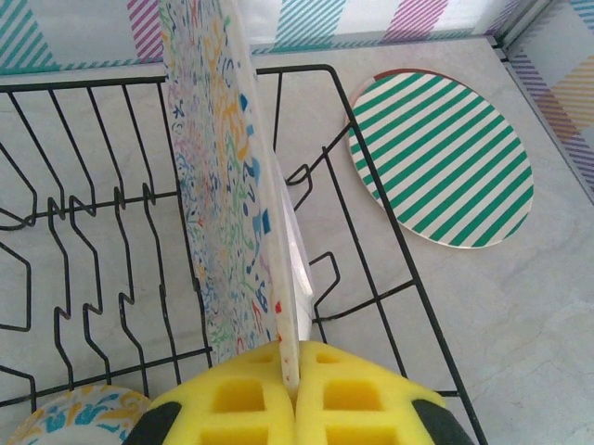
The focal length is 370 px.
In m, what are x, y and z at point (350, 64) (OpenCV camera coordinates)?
(0.080, -0.219, 0.498)

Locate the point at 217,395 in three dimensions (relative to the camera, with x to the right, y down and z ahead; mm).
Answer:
(-14, 32, 68)

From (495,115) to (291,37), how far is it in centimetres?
30.1

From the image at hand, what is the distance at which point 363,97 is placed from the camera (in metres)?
0.464

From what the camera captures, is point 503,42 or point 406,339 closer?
point 406,339

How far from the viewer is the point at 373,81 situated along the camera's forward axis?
48.5 centimetres

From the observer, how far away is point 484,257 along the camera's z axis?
1.391ft

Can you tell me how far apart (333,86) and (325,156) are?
0.168 meters

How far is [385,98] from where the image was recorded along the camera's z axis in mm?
475

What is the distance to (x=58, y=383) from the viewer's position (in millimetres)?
288

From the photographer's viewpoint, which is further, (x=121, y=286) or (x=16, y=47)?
(x=16, y=47)

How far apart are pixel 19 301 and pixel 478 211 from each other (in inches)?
18.86

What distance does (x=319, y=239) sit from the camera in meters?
0.387

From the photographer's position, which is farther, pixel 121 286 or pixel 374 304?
pixel 374 304

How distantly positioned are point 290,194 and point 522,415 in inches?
12.82

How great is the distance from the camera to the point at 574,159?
58.6 cm

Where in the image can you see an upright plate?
(223, 167)

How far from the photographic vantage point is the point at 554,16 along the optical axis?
56.7 centimetres
